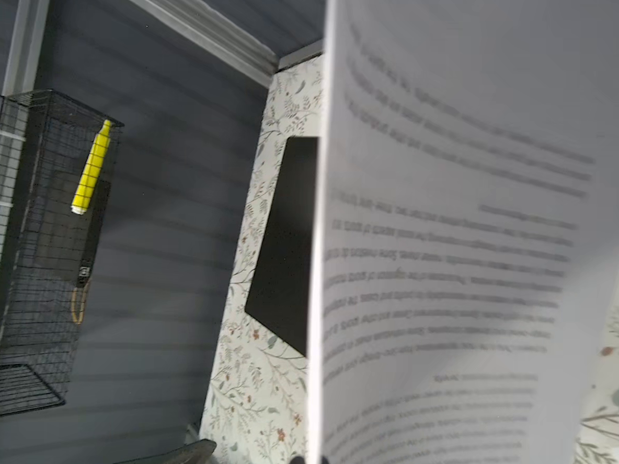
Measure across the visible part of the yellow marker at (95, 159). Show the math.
Real span ≈ 11.9 cm
Edge pixels: (77, 214), (109, 121)
Span in the image = sqrt((109 - 77)^2 + (214 - 121)^2) = 98 px
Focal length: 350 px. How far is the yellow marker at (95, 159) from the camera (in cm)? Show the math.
Distance from the camera = focal length * real span / span in the image = 350 * 11.9 / 98 = 42.5 cm
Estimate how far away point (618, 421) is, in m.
0.27
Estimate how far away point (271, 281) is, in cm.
60.4
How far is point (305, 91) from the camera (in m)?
0.61
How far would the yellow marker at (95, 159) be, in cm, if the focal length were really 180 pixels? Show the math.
Distance from the camera = focal length * real span / span in the image = 180 * 11.9 / 98 = 21.9 cm
